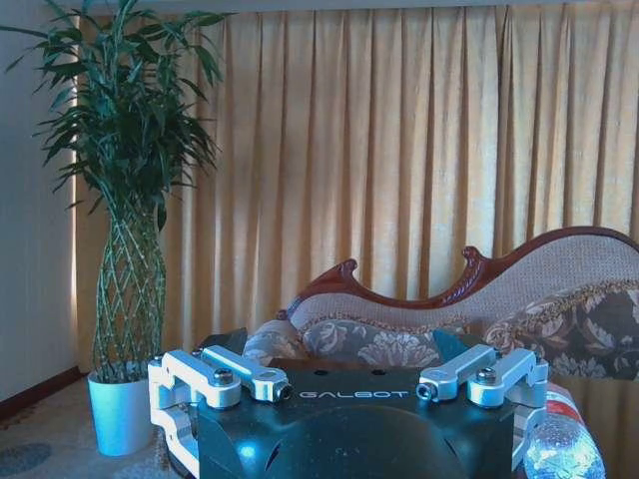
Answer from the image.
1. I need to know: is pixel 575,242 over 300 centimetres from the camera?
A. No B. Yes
A.
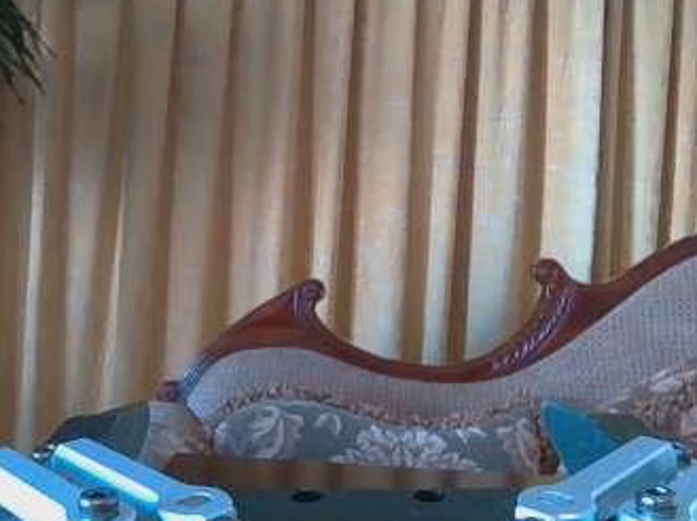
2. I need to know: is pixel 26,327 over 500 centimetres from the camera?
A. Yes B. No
B.
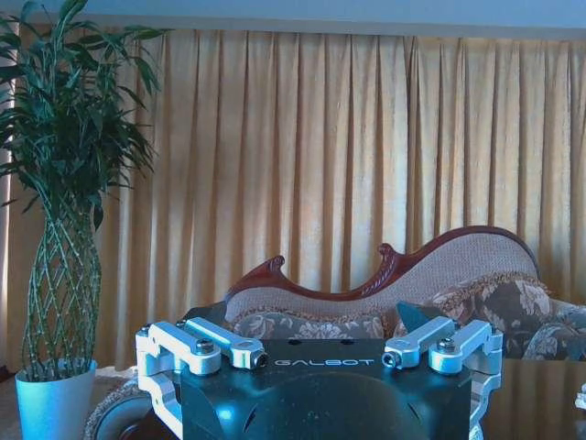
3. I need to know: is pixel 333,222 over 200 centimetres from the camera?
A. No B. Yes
B.
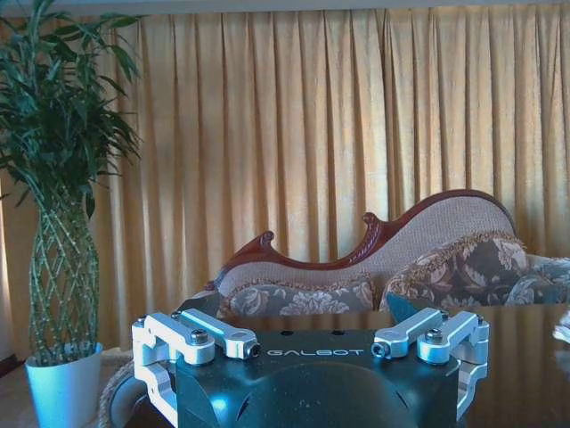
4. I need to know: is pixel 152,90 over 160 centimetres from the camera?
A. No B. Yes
B.
